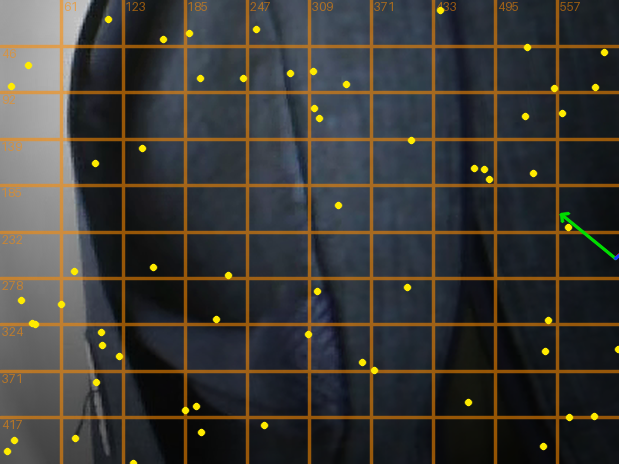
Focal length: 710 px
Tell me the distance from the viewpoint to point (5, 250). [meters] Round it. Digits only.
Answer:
0.33
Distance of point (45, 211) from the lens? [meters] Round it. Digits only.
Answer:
0.34
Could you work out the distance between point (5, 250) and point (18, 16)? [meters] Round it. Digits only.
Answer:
0.12
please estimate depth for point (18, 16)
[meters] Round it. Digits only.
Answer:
0.36
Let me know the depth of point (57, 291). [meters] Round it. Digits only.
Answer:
0.33
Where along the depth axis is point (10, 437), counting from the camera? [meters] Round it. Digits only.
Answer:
0.31
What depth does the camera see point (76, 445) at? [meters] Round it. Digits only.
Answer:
0.32
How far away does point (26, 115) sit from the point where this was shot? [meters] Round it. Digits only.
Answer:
0.34
